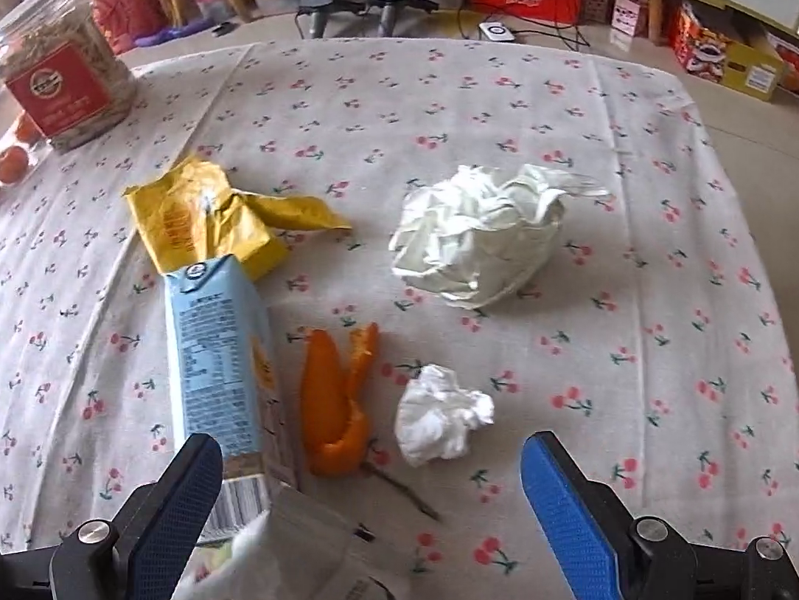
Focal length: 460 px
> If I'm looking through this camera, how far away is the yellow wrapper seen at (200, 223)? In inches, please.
9.7 in.
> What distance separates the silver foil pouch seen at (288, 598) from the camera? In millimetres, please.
124 mm.
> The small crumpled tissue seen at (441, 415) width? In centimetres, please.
3.5 cm.
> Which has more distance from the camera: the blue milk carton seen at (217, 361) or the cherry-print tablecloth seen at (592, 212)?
The cherry-print tablecloth.
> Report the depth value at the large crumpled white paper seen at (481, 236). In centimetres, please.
17.6 cm.
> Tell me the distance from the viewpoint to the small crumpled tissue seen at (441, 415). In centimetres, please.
17.7 cm.
